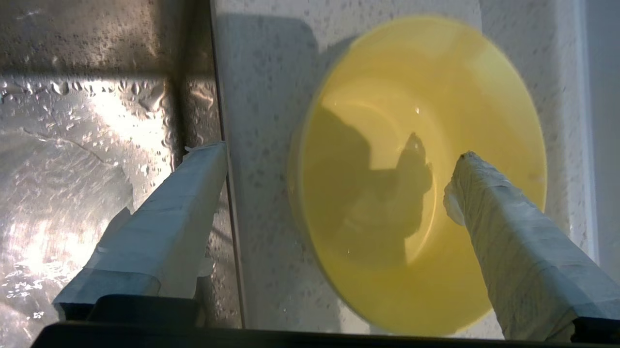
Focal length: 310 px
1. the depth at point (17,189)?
11.6 in
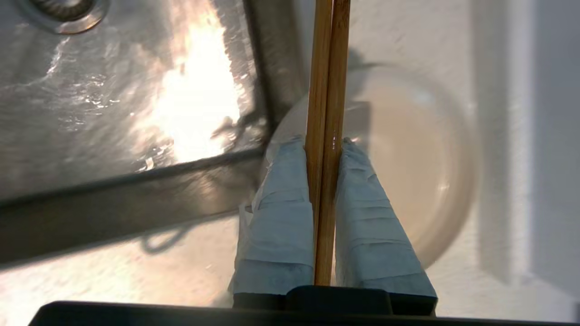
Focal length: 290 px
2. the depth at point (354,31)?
10.0 in
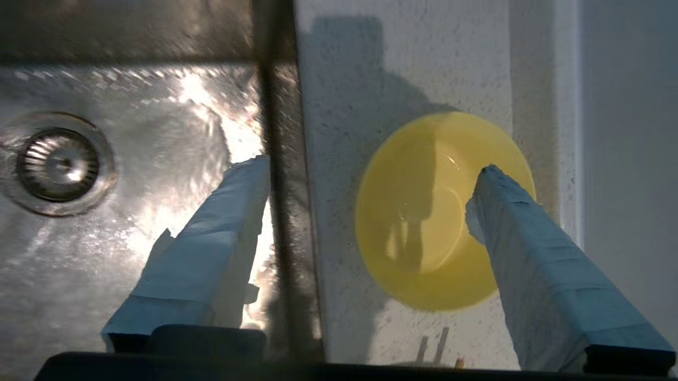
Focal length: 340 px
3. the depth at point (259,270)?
17.9 in
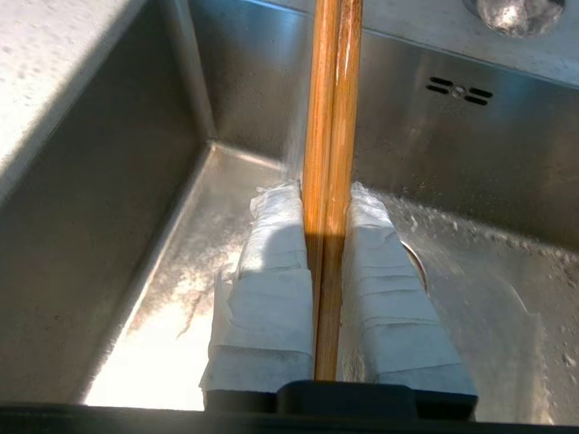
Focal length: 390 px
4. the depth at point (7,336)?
10.2 in
